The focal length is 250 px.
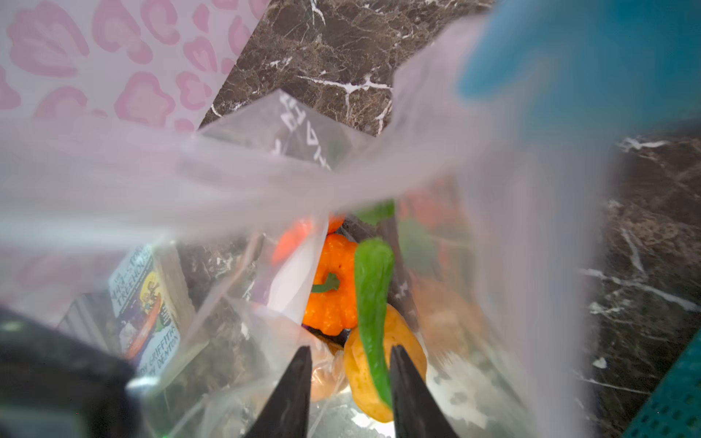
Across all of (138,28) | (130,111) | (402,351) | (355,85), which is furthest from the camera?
(130,111)

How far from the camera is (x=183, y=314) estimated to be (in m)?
0.323

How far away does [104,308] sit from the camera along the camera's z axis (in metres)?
0.424

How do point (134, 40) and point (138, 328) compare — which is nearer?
point (138, 328)

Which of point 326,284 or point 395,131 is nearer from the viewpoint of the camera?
point 326,284

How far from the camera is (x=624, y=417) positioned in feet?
0.585

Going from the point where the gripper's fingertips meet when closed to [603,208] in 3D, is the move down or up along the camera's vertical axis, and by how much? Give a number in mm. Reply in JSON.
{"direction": "up", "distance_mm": 59}

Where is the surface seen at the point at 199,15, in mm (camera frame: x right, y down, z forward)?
(-264, -339, 435)

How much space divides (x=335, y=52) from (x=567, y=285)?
38.5cm

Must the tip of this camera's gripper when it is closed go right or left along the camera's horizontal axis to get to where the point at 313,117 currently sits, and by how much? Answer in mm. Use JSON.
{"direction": "left", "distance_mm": 49}

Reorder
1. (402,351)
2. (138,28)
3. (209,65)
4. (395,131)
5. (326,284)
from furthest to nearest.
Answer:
(209,65)
(138,28)
(395,131)
(326,284)
(402,351)

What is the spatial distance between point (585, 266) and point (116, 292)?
59.8 cm

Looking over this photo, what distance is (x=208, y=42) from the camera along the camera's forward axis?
463mm

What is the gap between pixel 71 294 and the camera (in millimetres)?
451

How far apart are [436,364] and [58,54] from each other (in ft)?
1.946

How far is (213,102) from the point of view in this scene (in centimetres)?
44.5

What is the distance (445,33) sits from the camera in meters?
0.304

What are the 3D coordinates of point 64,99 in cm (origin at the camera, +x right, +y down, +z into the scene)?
(-41.1, -16.2, 35.5)

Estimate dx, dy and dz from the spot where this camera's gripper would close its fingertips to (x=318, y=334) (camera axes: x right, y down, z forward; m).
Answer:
(-0.025, 0.041, 0.114)

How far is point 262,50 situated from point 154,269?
14.69 inches

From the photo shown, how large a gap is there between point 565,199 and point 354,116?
242mm

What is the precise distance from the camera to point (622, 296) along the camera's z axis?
193 millimetres

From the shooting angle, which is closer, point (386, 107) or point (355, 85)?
point (386, 107)

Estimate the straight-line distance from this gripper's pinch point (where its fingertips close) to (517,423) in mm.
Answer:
201

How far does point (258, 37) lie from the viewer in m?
0.442

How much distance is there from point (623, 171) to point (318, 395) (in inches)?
12.15

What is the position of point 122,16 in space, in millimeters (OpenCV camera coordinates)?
(-336, -282, 366)
